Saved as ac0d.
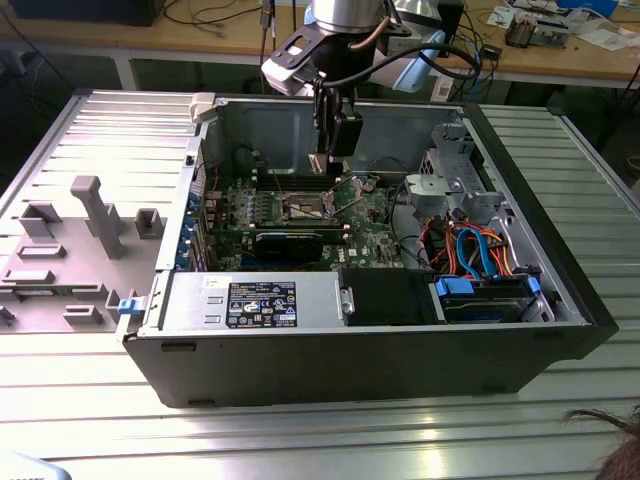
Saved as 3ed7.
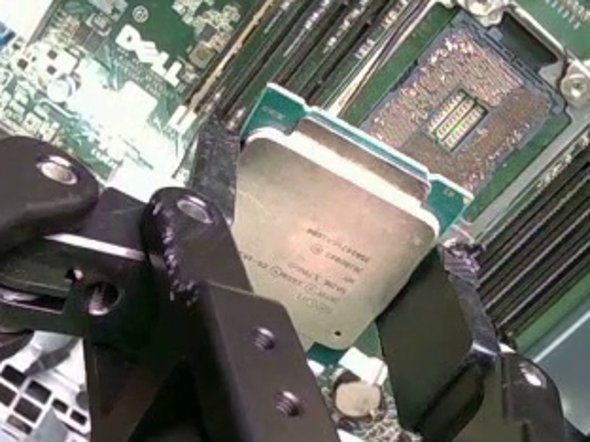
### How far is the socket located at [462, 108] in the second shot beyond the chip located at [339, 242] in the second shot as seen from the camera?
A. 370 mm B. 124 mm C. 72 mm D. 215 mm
B

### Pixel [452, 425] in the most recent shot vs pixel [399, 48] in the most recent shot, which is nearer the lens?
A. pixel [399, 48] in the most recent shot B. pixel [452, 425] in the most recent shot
B

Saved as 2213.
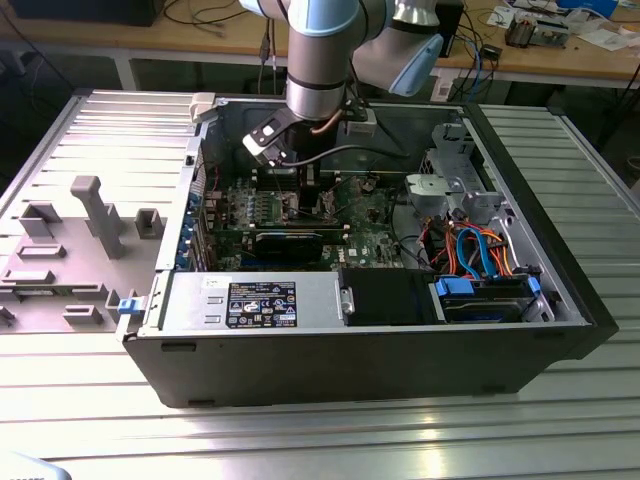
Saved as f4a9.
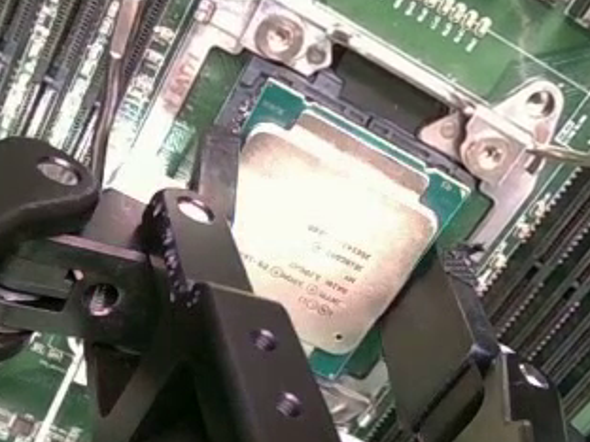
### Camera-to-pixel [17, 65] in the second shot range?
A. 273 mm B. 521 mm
A

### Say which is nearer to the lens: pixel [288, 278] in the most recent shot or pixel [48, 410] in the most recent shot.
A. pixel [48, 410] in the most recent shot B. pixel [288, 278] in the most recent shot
B

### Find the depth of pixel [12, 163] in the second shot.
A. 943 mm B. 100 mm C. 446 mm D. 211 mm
B

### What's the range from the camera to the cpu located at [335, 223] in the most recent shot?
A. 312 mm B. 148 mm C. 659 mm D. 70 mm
B

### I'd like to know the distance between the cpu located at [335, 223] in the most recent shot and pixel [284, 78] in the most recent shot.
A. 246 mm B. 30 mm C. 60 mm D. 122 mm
B

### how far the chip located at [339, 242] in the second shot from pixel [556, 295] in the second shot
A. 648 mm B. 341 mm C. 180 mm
C

